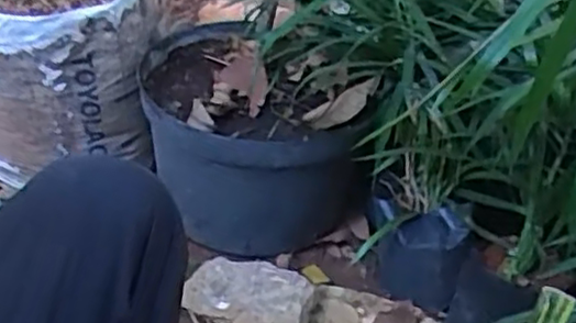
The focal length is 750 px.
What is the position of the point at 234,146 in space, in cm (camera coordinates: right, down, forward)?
(-6.3, -1.8, 88.9)

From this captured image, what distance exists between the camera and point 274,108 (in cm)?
103.2

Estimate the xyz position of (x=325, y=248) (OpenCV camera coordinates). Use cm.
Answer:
(5.3, 12.3, 106.7)

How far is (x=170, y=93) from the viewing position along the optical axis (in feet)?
3.30

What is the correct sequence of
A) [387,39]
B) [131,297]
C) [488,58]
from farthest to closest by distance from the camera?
[387,39] → [488,58] → [131,297]

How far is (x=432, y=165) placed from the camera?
0.96m

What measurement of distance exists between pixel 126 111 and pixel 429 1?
435 mm

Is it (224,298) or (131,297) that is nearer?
(131,297)

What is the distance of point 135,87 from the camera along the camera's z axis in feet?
3.31

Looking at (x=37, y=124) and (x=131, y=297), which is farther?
(x=37, y=124)

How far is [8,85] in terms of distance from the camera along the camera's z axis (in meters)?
0.96

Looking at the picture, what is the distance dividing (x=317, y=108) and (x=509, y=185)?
0.861 feet

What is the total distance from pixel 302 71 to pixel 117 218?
0.61 meters

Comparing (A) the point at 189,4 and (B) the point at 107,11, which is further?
(A) the point at 189,4

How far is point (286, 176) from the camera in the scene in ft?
3.04

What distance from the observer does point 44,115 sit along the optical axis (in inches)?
39.03

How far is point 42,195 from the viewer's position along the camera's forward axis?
1.478 feet

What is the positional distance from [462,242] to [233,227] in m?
0.29

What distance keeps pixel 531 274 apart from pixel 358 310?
0.22m

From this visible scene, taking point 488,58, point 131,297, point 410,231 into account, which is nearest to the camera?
point 131,297

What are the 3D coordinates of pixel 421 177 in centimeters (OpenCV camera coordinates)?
(17.1, 2.0, 97.6)

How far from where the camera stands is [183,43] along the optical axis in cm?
108.5
